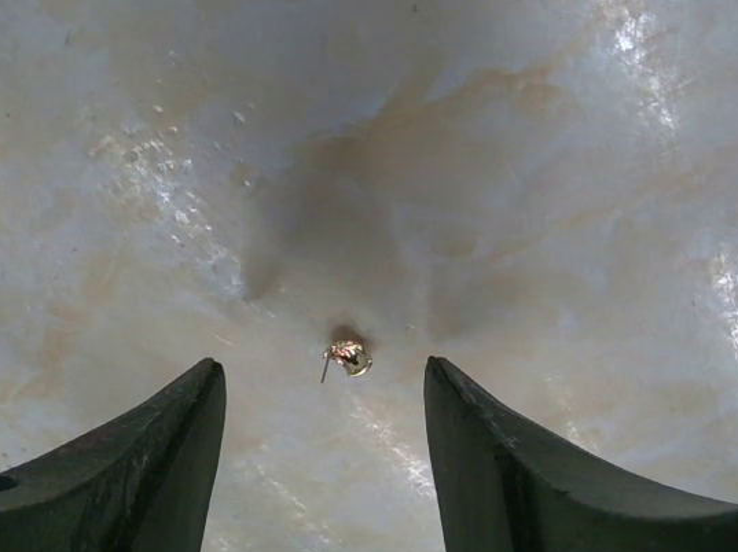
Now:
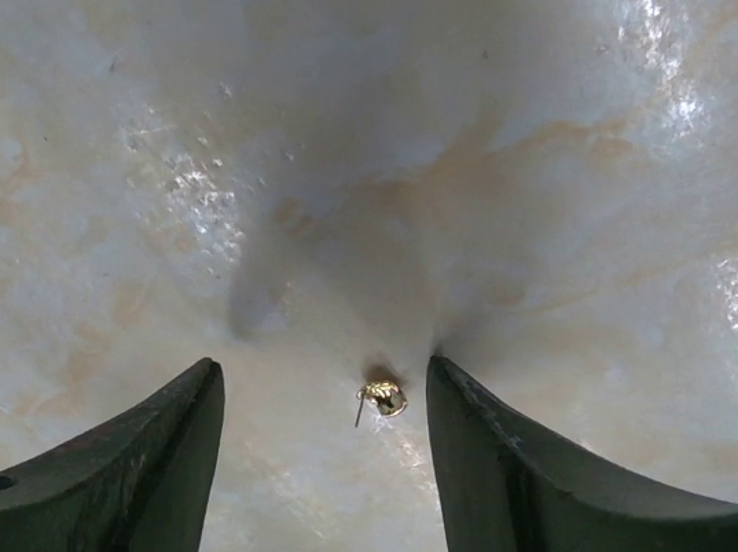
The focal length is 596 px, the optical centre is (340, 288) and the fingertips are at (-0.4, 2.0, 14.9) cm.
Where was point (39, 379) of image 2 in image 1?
[16, 363]
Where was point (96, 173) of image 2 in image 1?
[59, 147]
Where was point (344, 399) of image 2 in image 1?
[312, 363]
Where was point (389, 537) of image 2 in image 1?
[369, 505]
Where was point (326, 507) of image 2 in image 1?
[305, 477]
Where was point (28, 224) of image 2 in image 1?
out of view
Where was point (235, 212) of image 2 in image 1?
[194, 178]
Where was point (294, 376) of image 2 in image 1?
[263, 343]
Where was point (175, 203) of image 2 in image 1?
[136, 173]
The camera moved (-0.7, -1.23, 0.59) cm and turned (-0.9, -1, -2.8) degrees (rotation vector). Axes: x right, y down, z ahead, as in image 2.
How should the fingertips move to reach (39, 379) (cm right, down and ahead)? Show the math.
In image 1: (16, 363)
Lens distortion: small
With the camera's turn undone = (16, 363) rotated by (0.9, 1, 2.8) degrees = (27, 337)
Parallax in y = 337 - 379 = -42 px
Pixels from centre = 337 - 288 = 49 px
Depth = (focal length * move down - pixels from centre * move ahead) / parallax = (596 * (-1.23) - 49 * 0.59) / (-42) = (-733.08 - 28.91) / (-42) = -761.99 / (-42) = 18.1 cm
Right of the camera = (x - centre x) * depth / focal length = (39 - 340) * 18.1 / 596 = -9.1 cm
Down from the camera = (y - centre y) * depth / focal length = (379 - 288) * 18.1 / 596 = 2.8 cm
From the fingertips = (right, down, depth) - fingertips = (-9.1, 2.8, 18.1) - (-0.4, 2.0, 14.9) = (-8.7, 0.8, 3.2) cm
Would the fingertips close on that exact spot? no
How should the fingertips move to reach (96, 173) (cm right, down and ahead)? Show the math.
In image 1: (59, 147)
Lens distortion: small
With the camera's turn undone = (59, 147) rotated by (0.9, 1, 2.8) degrees = (78, 125)
Parallax in y = 125 - 173 = -48 px
Pixels from centre = 125 - 288 = -163 px
Depth = (focal length * move down - pixels from centre * move ahead) / parallax = (596 * (-1.23) - (-163) * 0.59) / (-48) = (-733.08 - (-96.17)) / (-48) = -636.91 / (-48) = 13.3 cm
Right of the camera = (x - centre x) * depth / focal length = (96 - 340) * 13.3 / 596 = -5.4 cm
Down from the camera = (y - centre y) * depth / focal length = (173 - 288) * 13.3 / 596 = -2.6 cm
From the fingertips = (right, down, depth) - fingertips = (-5.4, -2.6, 13.3) - (-0.4, 2.0, 14.9) = (-5.0, -4.6, -1.6) cm
Would the fingertips close on that exact spot? no
